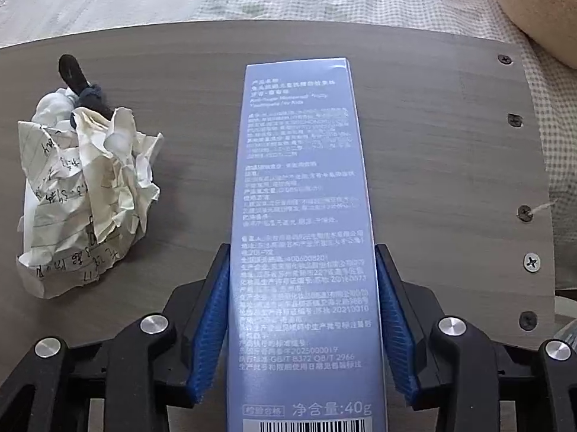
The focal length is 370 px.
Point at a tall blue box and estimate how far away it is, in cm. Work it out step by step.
Pixel: (301, 243)
Opposite edges: (229, 271), (376, 266)
Size in the image = √((376 − 229)² + (271 − 266)²) = 147 px
Real size ≈ 4.4 cm
Depth = focal length × real size ÷ size in the image = 370 × 4.4 ÷ 147 = 11.1 cm
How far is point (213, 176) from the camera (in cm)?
16.1
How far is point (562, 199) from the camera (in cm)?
28.9
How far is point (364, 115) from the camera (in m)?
0.169
